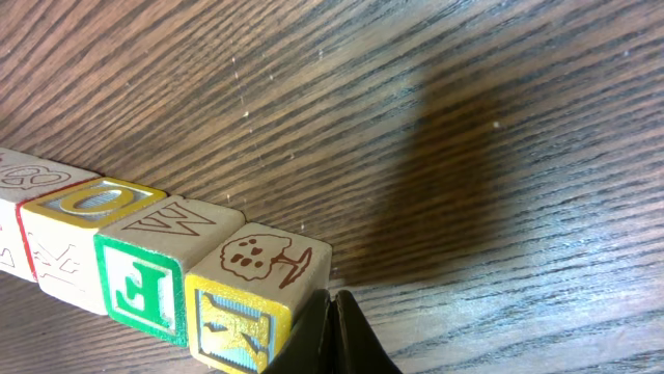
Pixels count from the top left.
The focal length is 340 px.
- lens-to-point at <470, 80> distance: 0.076 meters.
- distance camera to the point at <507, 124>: 0.077 meters.
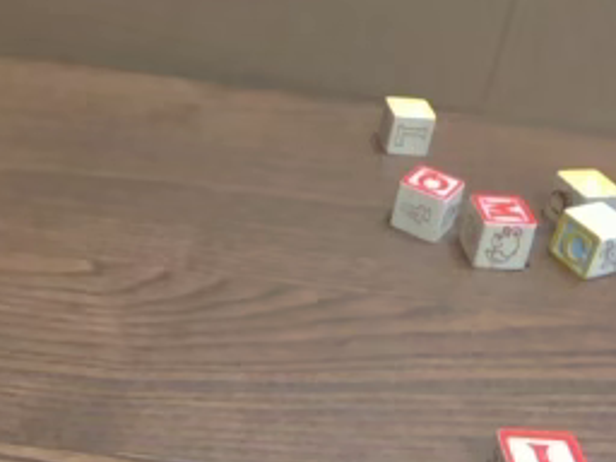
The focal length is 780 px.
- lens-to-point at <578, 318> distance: 0.421 meters.
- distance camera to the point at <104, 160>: 0.486 meters.
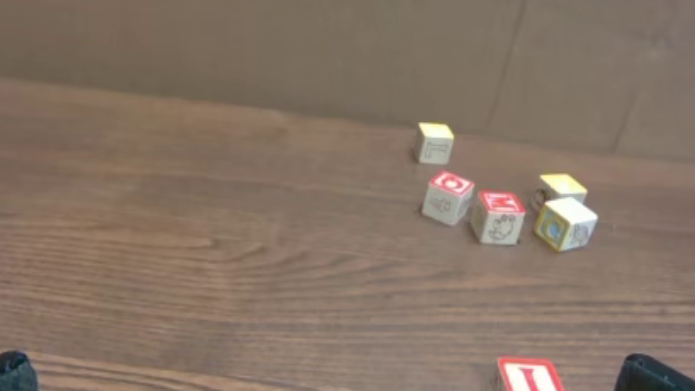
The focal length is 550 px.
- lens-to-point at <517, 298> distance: 0.389 meters.
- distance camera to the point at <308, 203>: 0.459 meters.
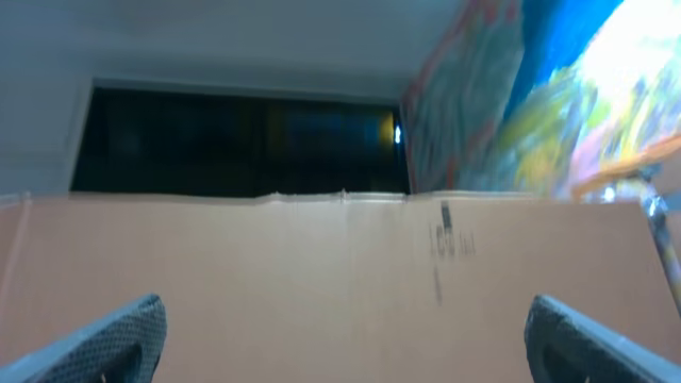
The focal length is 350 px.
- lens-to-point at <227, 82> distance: 2.600 meters.
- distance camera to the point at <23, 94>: 2.234 meters.
